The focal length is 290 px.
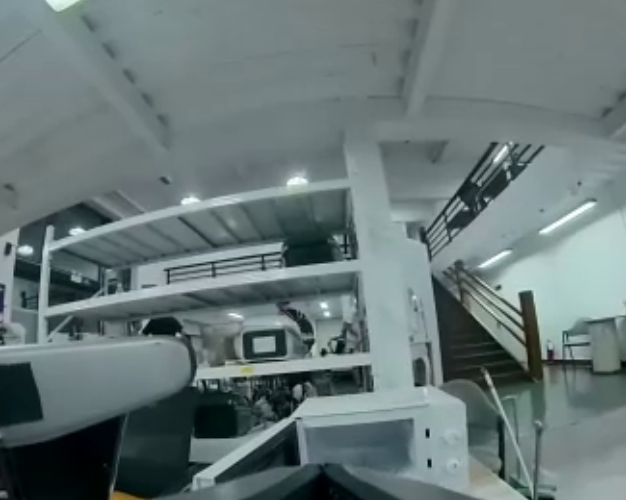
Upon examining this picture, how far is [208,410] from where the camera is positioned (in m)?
1.339

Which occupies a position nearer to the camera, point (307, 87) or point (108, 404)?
point (108, 404)

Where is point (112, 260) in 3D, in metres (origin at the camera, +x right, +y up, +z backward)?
(-1.494, -0.018, -1.987)

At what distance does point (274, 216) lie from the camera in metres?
1.714

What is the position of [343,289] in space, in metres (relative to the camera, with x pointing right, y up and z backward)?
(0.193, -0.245, -1.821)

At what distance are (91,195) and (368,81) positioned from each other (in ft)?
8.325

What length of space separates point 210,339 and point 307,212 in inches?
35.27

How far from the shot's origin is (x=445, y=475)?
0.508 m

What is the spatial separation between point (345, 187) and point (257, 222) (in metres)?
0.605

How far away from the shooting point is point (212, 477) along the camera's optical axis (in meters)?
0.301

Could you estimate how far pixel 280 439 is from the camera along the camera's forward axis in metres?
0.512

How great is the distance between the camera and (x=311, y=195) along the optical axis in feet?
4.996

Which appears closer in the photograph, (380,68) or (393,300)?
(393,300)

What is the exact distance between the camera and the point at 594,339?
2.818m

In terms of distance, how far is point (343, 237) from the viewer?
204.4 cm

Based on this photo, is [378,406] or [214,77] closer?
[378,406]

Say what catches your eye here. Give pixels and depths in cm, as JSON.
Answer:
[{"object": "microwave", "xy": [376, 429], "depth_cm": 81.2}]

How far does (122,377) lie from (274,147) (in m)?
2.372
